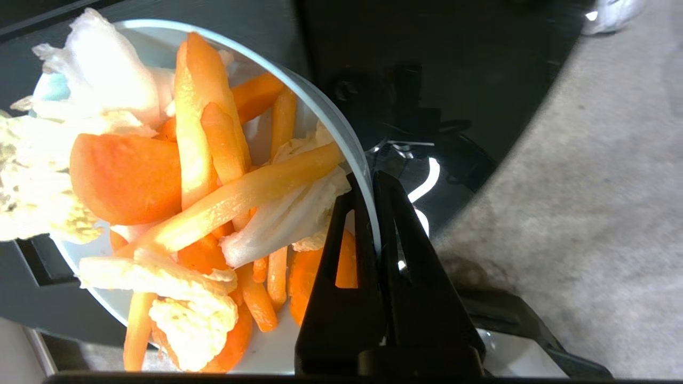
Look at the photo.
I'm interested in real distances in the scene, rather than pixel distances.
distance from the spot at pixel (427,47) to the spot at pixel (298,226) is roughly 7.8 in
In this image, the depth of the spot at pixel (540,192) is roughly 26.8 in.
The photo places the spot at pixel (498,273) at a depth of 30.4 in.
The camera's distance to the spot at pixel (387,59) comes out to 10.2 in.
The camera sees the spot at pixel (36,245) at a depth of 14.5 in.
